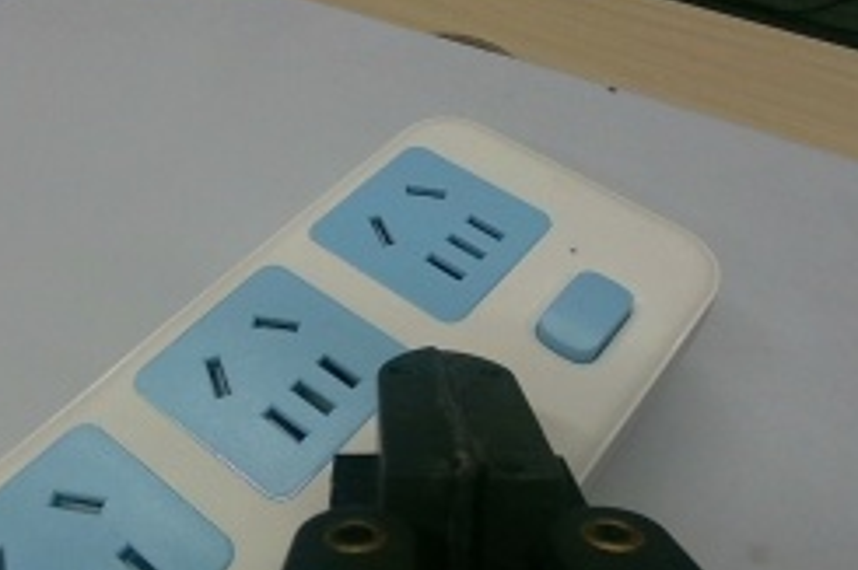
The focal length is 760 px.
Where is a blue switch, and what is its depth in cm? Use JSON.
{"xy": [583, 316], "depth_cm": 12.9}
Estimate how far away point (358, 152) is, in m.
0.198
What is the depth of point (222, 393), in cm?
12.1
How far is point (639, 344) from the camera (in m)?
0.129
